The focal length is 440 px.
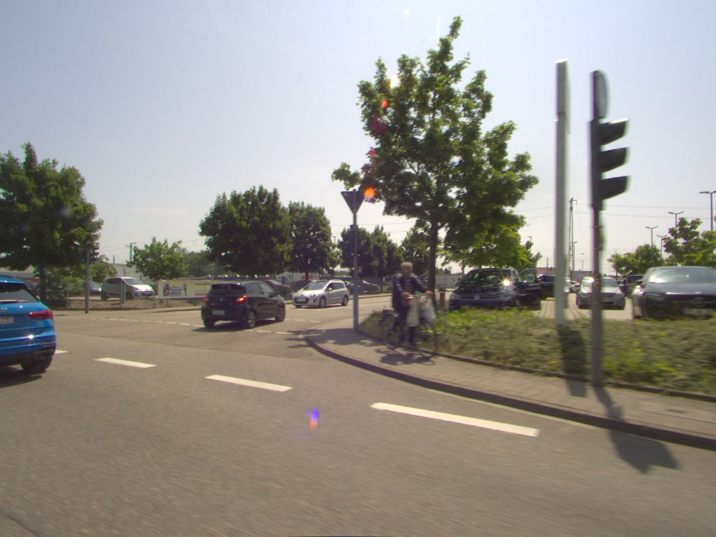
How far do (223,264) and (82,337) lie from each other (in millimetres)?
20849

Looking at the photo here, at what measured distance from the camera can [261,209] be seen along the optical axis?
32.6m

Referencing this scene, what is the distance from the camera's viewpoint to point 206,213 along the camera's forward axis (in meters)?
31.8

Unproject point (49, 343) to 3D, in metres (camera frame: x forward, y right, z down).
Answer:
(6.13, -4.47, 1.03)

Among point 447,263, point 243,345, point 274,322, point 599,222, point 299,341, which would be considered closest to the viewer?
point 599,222

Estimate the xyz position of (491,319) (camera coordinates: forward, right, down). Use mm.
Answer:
(9194, 2745, 1024)

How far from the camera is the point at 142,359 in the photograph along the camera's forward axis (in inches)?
318

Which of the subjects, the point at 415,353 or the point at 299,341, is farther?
the point at 299,341

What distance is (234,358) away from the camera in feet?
27.2

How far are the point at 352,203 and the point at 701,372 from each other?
31.5ft

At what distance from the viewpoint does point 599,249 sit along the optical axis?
234 inches

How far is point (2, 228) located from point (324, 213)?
25015mm

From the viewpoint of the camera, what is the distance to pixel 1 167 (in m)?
22.9

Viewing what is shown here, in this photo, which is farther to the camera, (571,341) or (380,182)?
(380,182)

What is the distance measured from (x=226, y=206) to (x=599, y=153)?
29.7 m

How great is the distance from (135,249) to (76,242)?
23524 mm

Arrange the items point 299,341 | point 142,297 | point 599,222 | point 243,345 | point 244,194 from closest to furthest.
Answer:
point 599,222 < point 243,345 < point 299,341 < point 142,297 < point 244,194

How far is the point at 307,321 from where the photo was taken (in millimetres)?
15960

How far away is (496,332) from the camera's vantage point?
8198mm

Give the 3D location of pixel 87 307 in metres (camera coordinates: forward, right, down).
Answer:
(20.85, -13.25, 1.81)

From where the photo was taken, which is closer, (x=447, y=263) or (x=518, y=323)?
(x=518, y=323)

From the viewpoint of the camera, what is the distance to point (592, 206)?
6.04 m

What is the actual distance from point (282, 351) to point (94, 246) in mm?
22101
